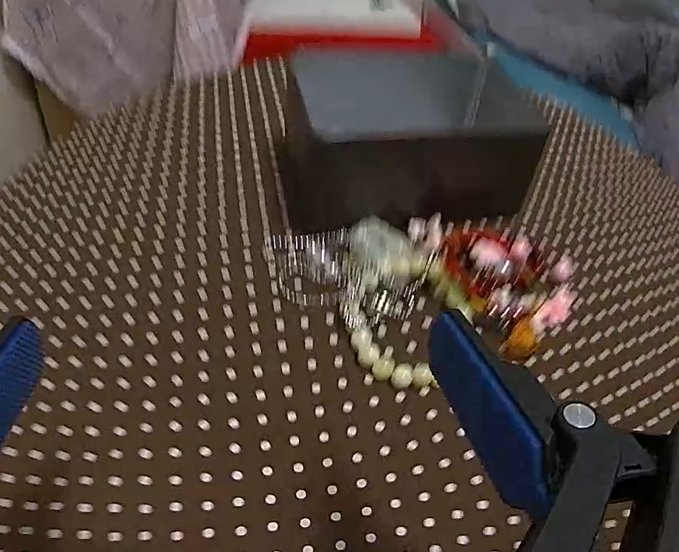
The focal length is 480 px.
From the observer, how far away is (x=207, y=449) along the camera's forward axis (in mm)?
181

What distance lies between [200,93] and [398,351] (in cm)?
26.5

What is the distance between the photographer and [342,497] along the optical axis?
175mm

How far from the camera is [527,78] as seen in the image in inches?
43.46

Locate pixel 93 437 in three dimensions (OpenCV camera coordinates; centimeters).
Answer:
(-9.6, 7.1, 17.2)

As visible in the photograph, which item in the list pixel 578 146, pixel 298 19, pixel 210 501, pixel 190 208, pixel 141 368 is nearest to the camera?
pixel 210 501

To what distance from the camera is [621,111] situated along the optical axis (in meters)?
1.052

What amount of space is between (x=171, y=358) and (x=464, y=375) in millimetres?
144

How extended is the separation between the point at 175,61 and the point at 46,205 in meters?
0.764

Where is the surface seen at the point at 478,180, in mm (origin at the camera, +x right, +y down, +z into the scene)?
(81, -51, 262)

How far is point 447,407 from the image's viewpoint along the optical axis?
20.7 cm

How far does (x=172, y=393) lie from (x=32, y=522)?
0.274 ft

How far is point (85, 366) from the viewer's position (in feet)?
0.631

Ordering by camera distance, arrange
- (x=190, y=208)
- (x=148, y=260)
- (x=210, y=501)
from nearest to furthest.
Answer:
(x=210, y=501) < (x=148, y=260) < (x=190, y=208)

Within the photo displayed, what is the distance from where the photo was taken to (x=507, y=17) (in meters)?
1.224

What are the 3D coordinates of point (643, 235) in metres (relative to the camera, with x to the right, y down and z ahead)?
(0.226, -0.017, 0.301)

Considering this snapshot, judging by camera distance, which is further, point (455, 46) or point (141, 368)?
point (455, 46)

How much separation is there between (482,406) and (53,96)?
1220 millimetres

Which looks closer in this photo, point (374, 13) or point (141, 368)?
point (141, 368)

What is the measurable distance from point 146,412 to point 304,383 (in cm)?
6.8

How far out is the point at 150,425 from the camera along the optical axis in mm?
183

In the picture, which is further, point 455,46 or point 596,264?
point 455,46

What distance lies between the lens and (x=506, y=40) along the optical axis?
1.205 m
